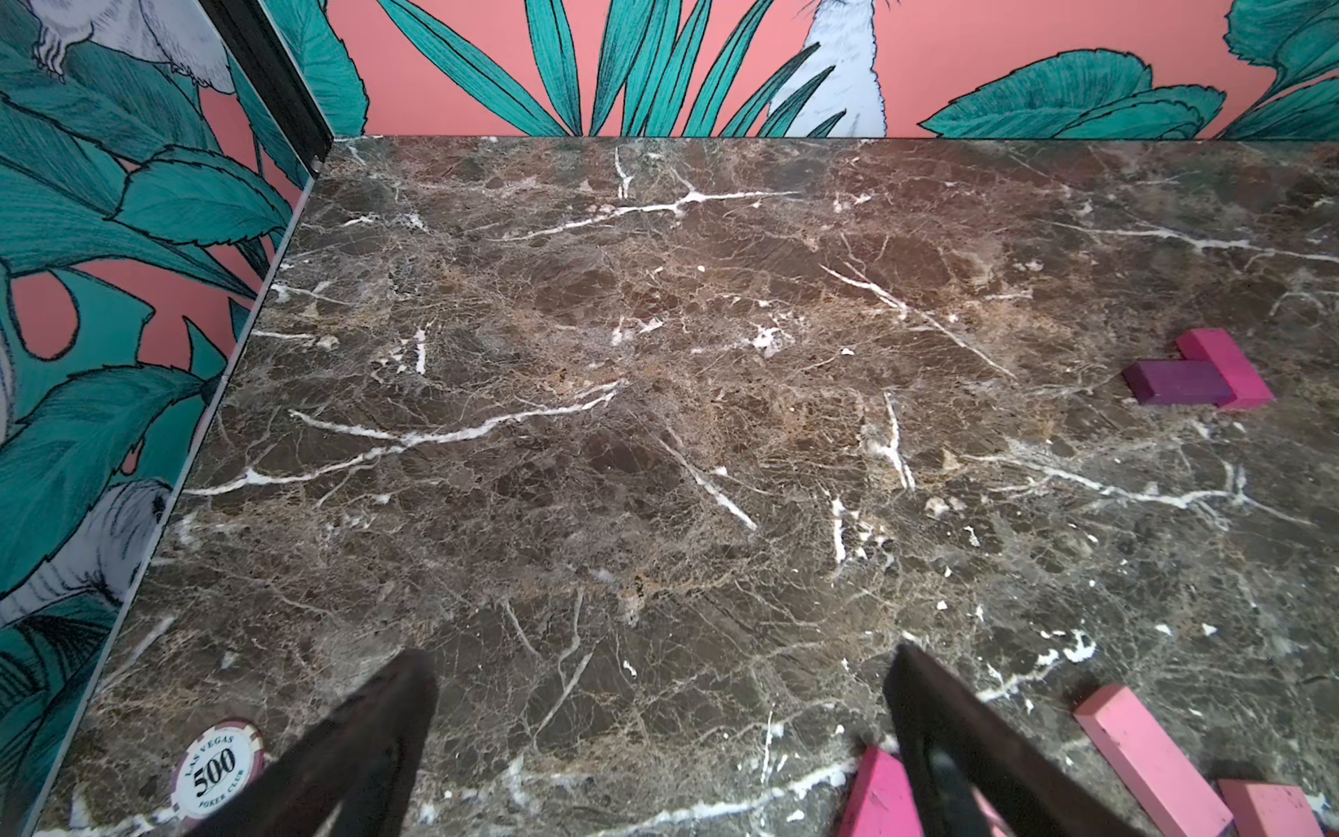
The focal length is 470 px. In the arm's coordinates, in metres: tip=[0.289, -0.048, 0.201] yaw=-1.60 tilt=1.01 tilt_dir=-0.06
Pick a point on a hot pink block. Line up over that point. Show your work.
Hot pink block: pixel (1188, 812)
Going straight down, the gripper lands at: (642, 694)
Error right in the picture ~ 0.270 m
Error up in the picture ~ -0.048 m
Picture right, in the arm's axes = (cos(yaw), sin(yaw)) = (cos(-1.60), sin(-1.60)) = (-0.029, -1.000)
Picture up, in the arm's axes = (-sin(yaw), cos(yaw)) = (1.000, -0.029)
Move = error right * picture right + error up * picture up = 0.270 * (-0.029, -1.000) + (-0.048) * (1.000, -0.029) = (-0.056, -0.269) m
New position = tip + move = (0.289, -0.048) + (-0.056, -0.269) = (0.233, -0.317) m
Distance to move = sqrt((-0.056)**2 + (-0.269)**2) = 0.275 m
Lined up before moving (within 0.02 m)? 0.275 >= 0.02, so no
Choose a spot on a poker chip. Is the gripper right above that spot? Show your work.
Poker chip: pixel (220, 765)
Going straight down, the gripper lands at: (642, 694)
Error right in the picture ~ -0.210 m
Error up in the picture ~ -0.028 m
Picture right, in the arm's axes = (cos(yaw), sin(yaw)) = (cos(-1.60), sin(-1.60)) = (-0.029, -1.000)
Picture up, in the arm's axes = (-sin(yaw), cos(yaw)) = (1.000, -0.029)
Move = error right * picture right + error up * picture up = -0.210 * (-0.029, -1.000) + (-0.028) * (1.000, -0.029) = (-0.022, 0.211) m
New position = tip + move = (0.289, -0.048) + (-0.022, 0.211) = (0.267, 0.163) m
Distance to move = sqrt((-0.022)**2 + 0.211**2) = 0.212 m
Lined up (within 0.02 m)? 0.212 >= 0.02, so no
